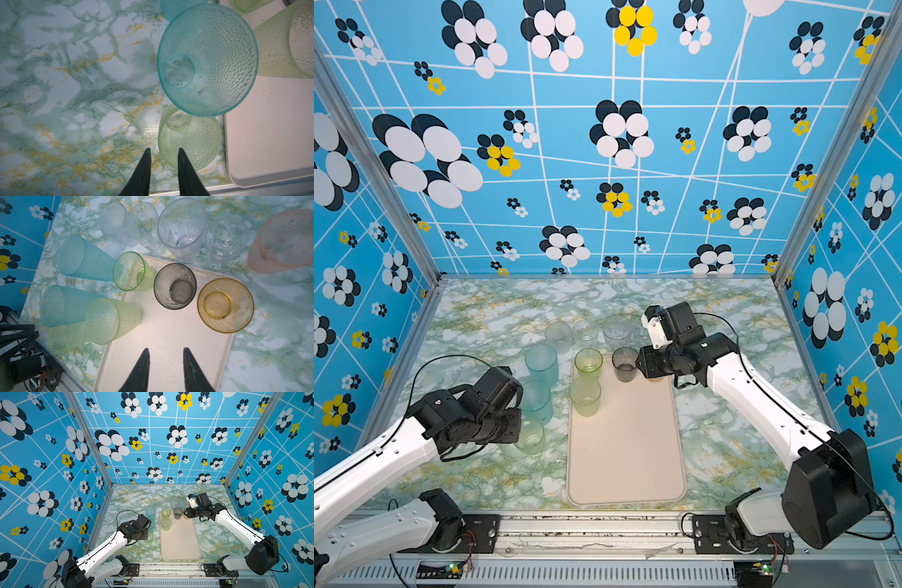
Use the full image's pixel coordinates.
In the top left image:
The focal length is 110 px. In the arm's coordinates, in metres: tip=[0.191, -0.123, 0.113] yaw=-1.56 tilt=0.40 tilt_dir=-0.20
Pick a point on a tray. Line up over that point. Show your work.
Tray: pixel (271, 127)
Spot straight below the gripper: (157, 116)
Offset right in the picture ≈ 0.224 m
Offset up in the picture ≈ -0.026 m
Picture right, in the arm's axes = (cos(yaw), sin(yaw)) = (cos(-1.56), sin(-1.56)) = (0.011, -1.000)
Picture up, in the arm's axes = (-sin(yaw), cos(yaw)) = (1.000, 0.011)
Move = offset right × picture right + offset up × picture up = 0.224 × (0.011, -1.000) + (-0.026) × (1.000, 0.011) = (-0.024, -0.224) m
Goal = tip + move = (0.191, -0.123) + (-0.024, -0.224) = (0.167, -0.347) m
Length of the move = √((-0.024)² + (-0.224)²) = 0.225 m
Lined up before moving (within 0.02 m)? 0.225 ≥ 0.02, so no
